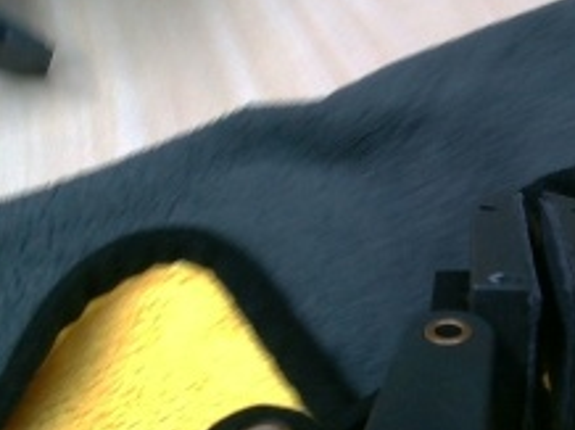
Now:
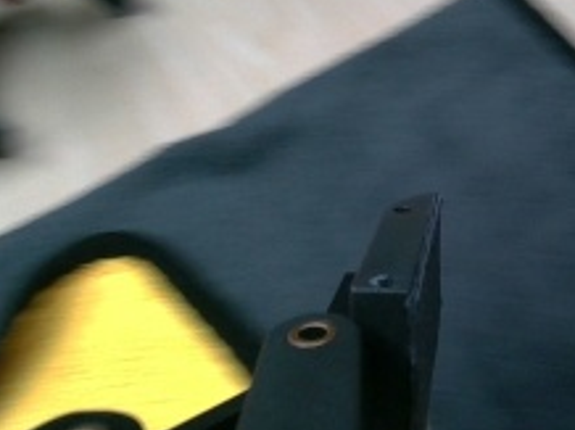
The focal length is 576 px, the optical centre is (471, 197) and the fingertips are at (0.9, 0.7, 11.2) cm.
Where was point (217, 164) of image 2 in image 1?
[309, 143]
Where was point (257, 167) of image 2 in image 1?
[359, 152]
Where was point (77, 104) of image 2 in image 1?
[130, 20]
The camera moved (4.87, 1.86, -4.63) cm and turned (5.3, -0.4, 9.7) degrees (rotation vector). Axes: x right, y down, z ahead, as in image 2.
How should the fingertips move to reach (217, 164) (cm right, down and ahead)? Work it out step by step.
Same point in image 1: (309, 143)
Lens distortion: small
With the camera's turn undone = (309, 143) rotated by (-5.3, 0.4, -9.7) degrees = (311, 224)
Parallax in x = 311 - 217 = 94 px
Pixels from centre = 311 - 471 = -160 px
Depth = (focal length * move right - pixels from centre * move ahead) / parallax = (576 * 4.87 - (-160) * (-4.63)) / 94 = (2805.12 - 740.8) / 94 = 2064.32 / 94 = 22.0 cm
Right of the camera = (x - centre x) * depth / focal length = (217 - 471) * 22.0 / 576 = -9.7 cm
Down from the camera = (y - centre y) * depth / focal length = (164 - 197) * 22.0 / 576 = -1.3 cm
From the fingertips = (right, down, depth) - fingertips = (-9.7, -1.3, 22.0) - (0.9, 0.7, 11.2) = (-10.6, -2.0, 10.8) cm
Would the fingertips close on that exact spot? no
